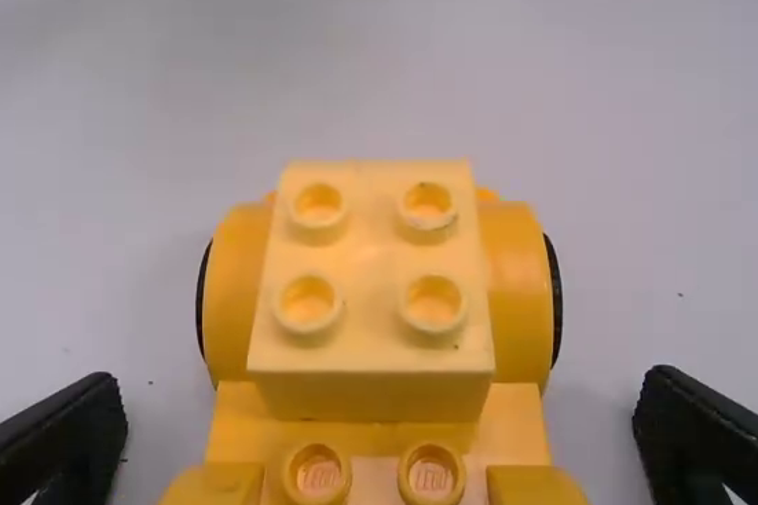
(1) Cropping steadily from the left border, which object starts losing pixels first: the pale-yellow block at (381, 337) or the yellow block at (509, 435)?
Solution: The pale-yellow block.
(2) If only the right half of the picture were kept, would the yellow block at (509, 435) be cropped out?
Solution: No.
